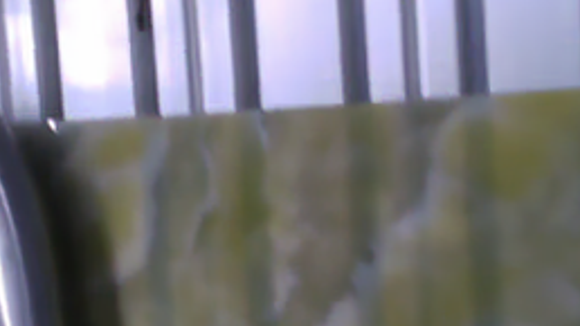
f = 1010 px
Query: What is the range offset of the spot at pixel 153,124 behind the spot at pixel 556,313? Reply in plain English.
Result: 50 mm more distance.
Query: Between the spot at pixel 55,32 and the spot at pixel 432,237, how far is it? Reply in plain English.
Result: Looks like 161 mm.
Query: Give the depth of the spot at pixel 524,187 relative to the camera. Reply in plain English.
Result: Its depth is about 320 mm.
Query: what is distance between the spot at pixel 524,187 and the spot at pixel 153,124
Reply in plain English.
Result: About 134 mm.
